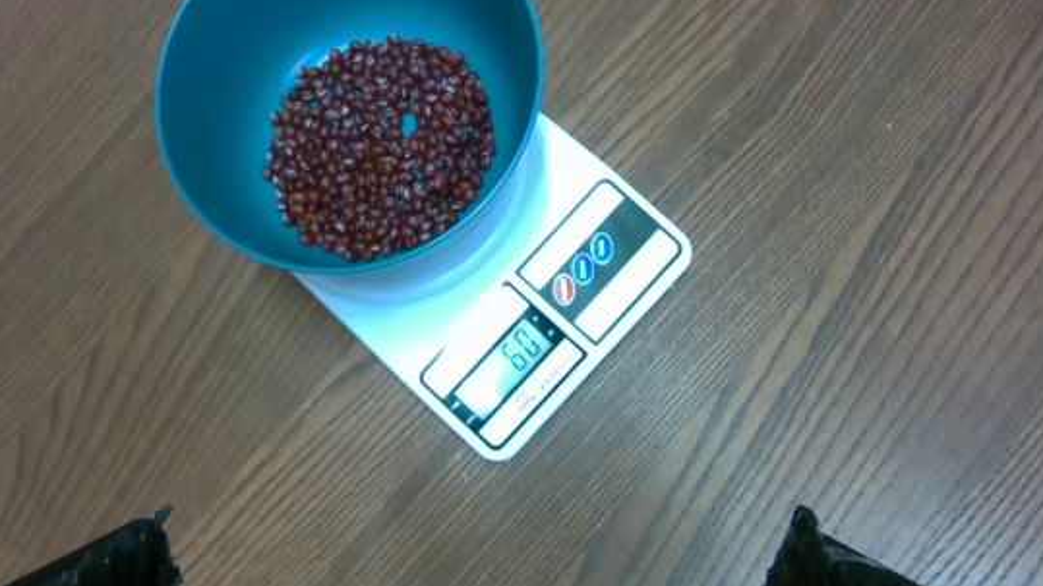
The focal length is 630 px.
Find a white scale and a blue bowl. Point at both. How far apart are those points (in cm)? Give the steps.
White scale: pixel (494, 316), depth ~ 32.1 cm
Blue bowl: pixel (254, 31), depth ~ 30.3 cm
Difference in the image plane ~ 18.1 cm
Depth difference = 32.1 - 30.3 = 1.8 cm
Total distance = sqrt(difference in the image plane**2 + depth difference**2) = sqrt(18.1**2 + 1.8**2) = 18.2 cm
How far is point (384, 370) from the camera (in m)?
0.344
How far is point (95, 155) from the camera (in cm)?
38.9
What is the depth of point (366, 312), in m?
0.329
